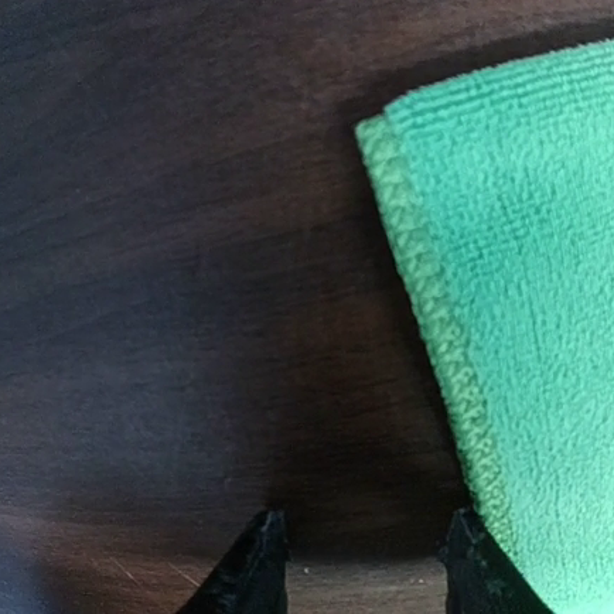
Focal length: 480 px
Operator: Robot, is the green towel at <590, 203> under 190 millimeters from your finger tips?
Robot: yes
